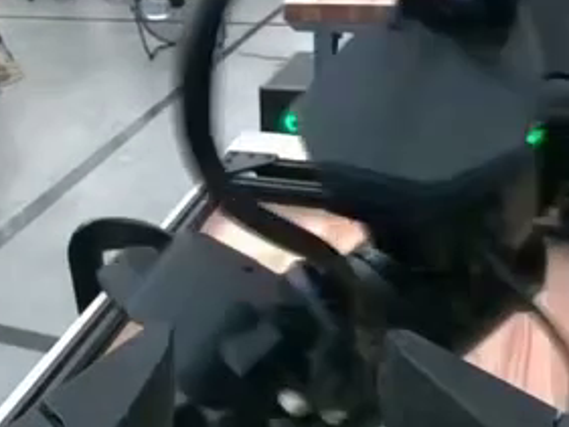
Query: how far away is the surface at x=128, y=134 from the camera in this shot
In cm, please.
Result: 323 cm
Query: The surface at x=424, y=395 vs the surface at x=229, y=280: is the first one farther from the camera? Yes or no?
Result: no
Query: how much deeper in the frame is the surface at x=158, y=15 than the surface at x=3, y=71
In cm, please.
Result: 106 cm
Query: Quick one: how much further out is the surface at x=126, y=120 than the surface at x=484, y=209, in cm?
Result: 322 cm
Query: Based on this photo, what's the distance between the surface at x=128, y=134 and the surface at x=3, y=71, in cm?
Result: 138 cm
